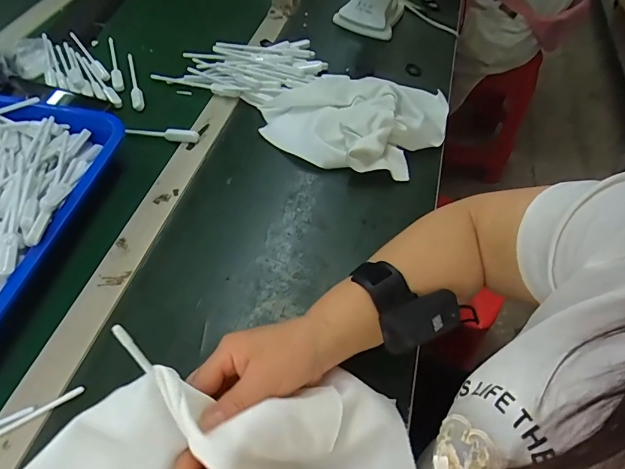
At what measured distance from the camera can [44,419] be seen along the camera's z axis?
336 millimetres

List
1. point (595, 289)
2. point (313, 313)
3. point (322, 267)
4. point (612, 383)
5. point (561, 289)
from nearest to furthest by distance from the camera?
1. point (612, 383)
2. point (595, 289)
3. point (561, 289)
4. point (313, 313)
5. point (322, 267)

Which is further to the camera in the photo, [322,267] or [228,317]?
[322,267]

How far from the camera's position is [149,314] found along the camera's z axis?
1.277 feet

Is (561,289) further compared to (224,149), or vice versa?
(224,149)

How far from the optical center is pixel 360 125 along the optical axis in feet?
1.699

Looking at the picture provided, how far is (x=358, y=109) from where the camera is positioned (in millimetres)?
546

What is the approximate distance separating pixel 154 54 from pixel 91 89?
0.126 metres

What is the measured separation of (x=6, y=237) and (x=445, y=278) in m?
0.417

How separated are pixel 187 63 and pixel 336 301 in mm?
470

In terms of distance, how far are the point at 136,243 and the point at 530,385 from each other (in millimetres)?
392

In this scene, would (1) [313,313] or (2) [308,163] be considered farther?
(2) [308,163]

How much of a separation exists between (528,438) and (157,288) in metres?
0.339

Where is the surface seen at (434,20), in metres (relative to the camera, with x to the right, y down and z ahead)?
(0.213, -0.376, 0.704)

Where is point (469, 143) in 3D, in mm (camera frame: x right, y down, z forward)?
(593, -342, 1515)

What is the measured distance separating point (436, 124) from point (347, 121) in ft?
0.406

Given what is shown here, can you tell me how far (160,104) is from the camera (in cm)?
58.8

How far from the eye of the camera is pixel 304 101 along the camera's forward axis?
577 millimetres

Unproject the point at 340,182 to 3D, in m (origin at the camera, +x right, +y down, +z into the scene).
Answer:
(0.035, -0.065, 0.503)

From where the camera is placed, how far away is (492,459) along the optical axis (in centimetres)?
25.5

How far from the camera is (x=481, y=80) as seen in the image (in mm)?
1164

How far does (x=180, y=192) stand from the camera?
486 millimetres

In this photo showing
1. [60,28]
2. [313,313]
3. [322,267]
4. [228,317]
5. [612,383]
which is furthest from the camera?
[60,28]
